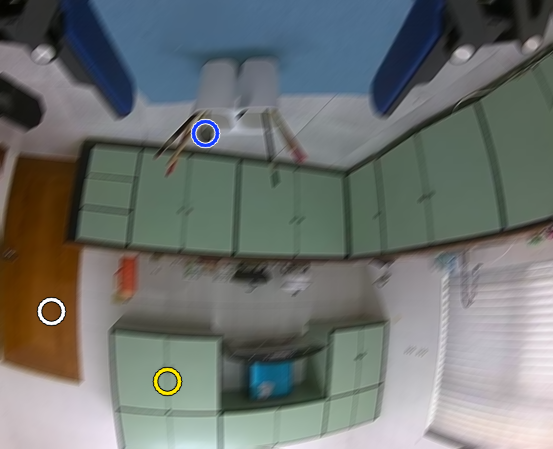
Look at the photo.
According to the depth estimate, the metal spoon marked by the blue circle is 20 inches from the camera.
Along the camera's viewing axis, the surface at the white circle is 74 inches out.
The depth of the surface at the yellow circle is 70 inches.
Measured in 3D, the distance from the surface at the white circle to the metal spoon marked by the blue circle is 97 inches.
